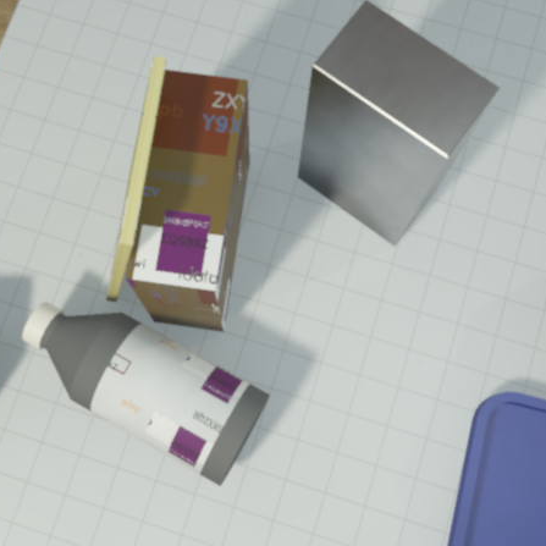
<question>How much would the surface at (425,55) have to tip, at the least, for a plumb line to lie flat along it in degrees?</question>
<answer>90</answer>
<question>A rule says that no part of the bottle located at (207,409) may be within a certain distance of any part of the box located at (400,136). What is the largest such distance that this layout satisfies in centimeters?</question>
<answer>14.2</answer>
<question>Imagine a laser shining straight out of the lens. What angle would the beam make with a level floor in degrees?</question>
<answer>77</answer>
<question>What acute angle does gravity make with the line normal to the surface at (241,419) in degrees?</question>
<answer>15</answer>
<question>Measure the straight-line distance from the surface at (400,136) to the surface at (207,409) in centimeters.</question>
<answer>20.6</answer>
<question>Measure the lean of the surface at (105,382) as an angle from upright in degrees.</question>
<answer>67</answer>
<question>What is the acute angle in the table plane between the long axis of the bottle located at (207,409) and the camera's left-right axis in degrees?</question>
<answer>29</answer>
